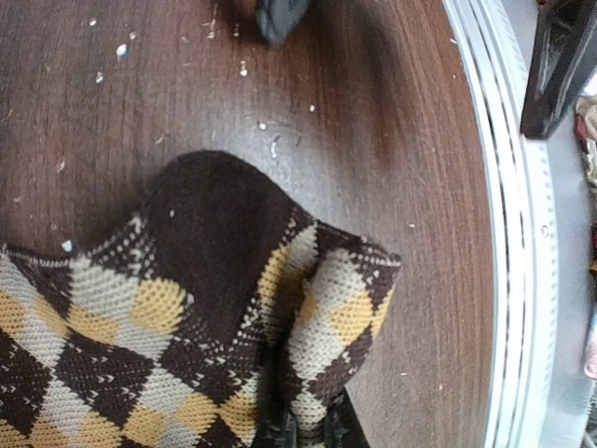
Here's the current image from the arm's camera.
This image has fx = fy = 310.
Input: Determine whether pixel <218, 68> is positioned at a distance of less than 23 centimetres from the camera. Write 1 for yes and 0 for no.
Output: 1
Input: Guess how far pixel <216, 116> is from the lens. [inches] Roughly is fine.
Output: 4
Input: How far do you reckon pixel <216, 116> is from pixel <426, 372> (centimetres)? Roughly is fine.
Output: 14
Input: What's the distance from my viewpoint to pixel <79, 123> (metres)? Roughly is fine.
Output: 0.07
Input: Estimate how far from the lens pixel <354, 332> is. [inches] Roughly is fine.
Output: 3
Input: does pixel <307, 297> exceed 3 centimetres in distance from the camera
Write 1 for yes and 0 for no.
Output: 1
